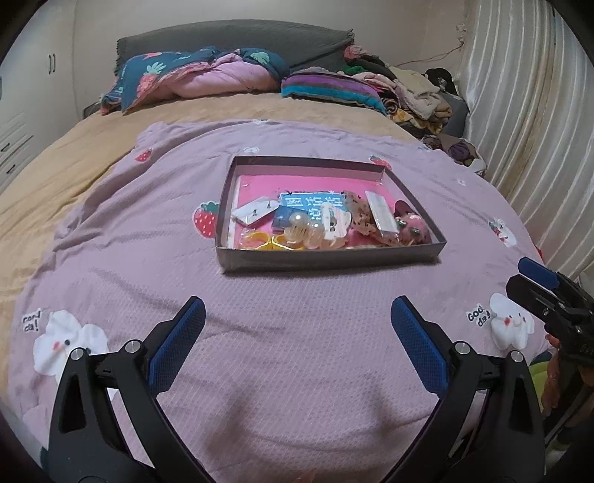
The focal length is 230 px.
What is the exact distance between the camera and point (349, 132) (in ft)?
2.168

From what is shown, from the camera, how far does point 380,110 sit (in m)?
1.144

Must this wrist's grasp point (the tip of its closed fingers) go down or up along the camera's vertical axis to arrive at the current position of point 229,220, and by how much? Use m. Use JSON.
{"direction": "up", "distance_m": 0.058}

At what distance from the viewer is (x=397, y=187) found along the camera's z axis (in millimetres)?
397

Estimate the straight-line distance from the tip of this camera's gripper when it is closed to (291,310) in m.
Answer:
0.097

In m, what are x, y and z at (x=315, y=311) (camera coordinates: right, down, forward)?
(0.020, 0.075, 0.222)

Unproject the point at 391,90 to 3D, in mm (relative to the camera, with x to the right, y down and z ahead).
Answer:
(722, -1107, 1368)

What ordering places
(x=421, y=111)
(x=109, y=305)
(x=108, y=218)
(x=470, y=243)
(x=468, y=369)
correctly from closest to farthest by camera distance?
(x=468, y=369) < (x=109, y=305) < (x=108, y=218) < (x=470, y=243) < (x=421, y=111)

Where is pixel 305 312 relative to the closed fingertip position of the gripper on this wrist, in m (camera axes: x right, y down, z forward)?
(0.009, 0.041, 0.090)

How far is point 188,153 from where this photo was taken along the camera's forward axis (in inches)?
16.96

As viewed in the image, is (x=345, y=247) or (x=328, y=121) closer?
(x=345, y=247)

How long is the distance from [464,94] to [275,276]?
87.71 inches

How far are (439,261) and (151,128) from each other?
764 mm

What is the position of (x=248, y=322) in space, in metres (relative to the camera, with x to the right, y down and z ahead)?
(-0.045, 0.081, 0.204)

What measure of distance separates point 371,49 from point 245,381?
2.476 meters

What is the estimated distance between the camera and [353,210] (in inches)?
12.04

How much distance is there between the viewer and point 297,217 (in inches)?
10.15

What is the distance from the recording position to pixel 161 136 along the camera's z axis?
47.6cm

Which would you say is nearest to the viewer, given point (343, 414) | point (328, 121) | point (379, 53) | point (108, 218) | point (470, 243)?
point (343, 414)

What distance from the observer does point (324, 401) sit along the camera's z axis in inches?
6.13

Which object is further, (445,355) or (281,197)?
(281,197)

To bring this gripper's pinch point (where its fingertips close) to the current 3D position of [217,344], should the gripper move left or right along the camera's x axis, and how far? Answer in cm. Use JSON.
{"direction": "left", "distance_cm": 7.2}

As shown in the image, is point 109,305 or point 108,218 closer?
point 109,305

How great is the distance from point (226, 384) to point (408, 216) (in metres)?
0.294

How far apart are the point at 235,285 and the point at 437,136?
6.224ft

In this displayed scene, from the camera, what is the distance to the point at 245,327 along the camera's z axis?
199 millimetres

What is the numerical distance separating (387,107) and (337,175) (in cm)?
141.8
